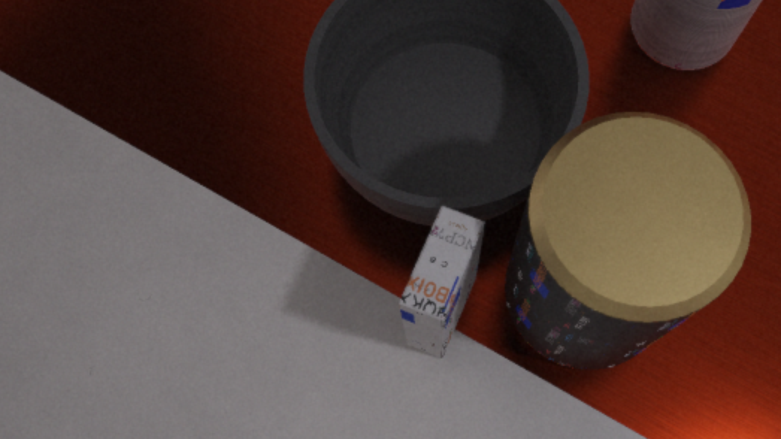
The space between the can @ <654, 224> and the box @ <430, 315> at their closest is 1.3 cm.
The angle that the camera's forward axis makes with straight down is 20°.
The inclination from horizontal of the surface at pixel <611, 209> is 0°.
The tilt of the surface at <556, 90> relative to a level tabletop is 76°.
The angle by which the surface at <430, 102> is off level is 0°.
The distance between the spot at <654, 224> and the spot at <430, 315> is 8.3 cm.
